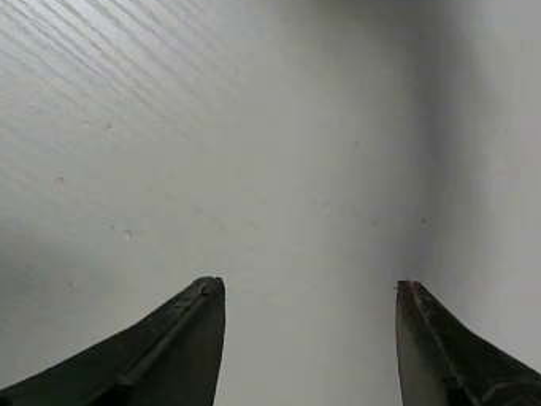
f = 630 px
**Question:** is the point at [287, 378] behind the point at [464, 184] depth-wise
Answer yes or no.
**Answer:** No.

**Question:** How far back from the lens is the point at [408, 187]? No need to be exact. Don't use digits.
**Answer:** Thirty-five centimetres.

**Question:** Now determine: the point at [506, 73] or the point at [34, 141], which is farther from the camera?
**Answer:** The point at [506, 73].

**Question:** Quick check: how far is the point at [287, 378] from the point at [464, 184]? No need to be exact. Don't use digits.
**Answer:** Sixteen centimetres.

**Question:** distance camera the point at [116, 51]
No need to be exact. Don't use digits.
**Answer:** Twenty-three centimetres.

